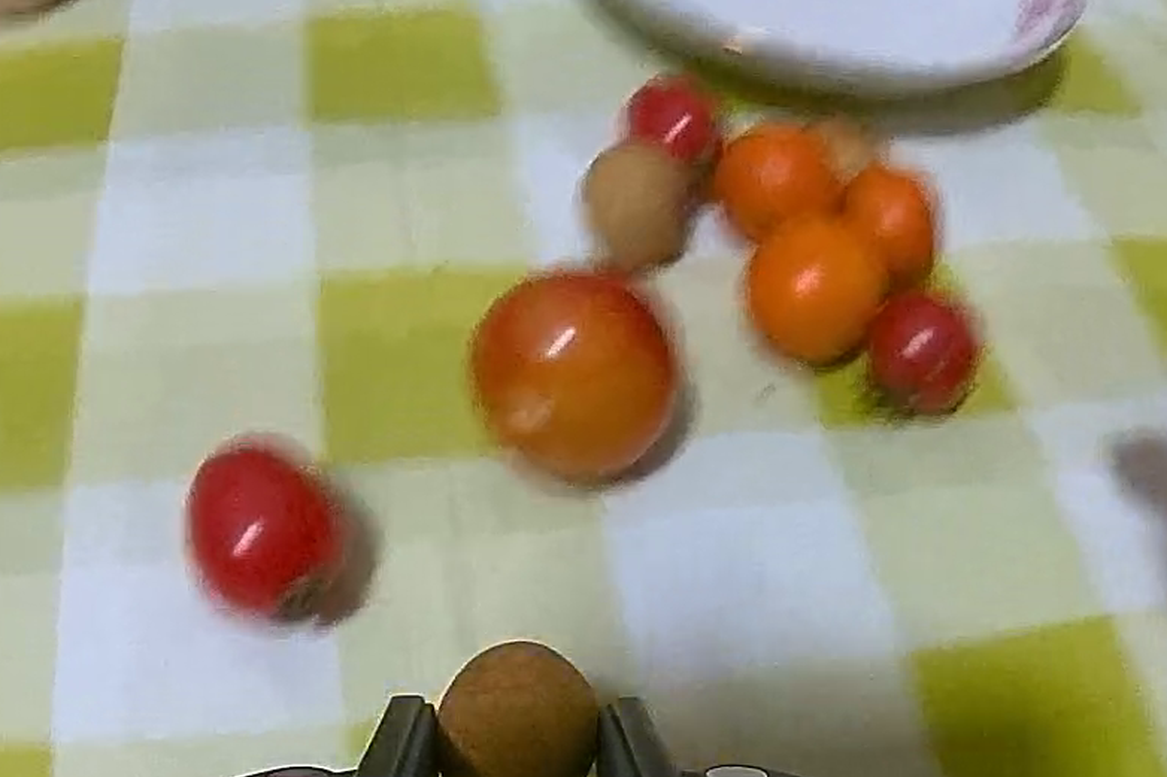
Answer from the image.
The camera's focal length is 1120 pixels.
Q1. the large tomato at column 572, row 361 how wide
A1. Approx. 0.041m

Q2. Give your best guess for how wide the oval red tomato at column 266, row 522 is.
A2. Approx. 0.032m

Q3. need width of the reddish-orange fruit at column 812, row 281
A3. Approx. 0.032m

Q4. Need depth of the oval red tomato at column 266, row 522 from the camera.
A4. Approx. 0.199m

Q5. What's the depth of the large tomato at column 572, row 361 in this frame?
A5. Approx. 0.214m

